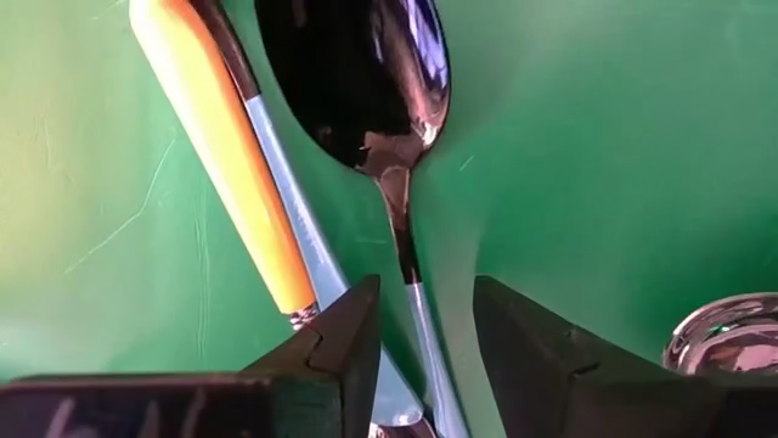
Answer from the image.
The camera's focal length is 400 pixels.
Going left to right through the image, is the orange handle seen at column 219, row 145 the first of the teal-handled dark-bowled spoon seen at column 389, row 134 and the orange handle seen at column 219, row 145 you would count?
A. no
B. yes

B

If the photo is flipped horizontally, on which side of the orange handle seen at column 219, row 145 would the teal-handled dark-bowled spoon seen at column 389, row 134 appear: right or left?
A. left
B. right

A

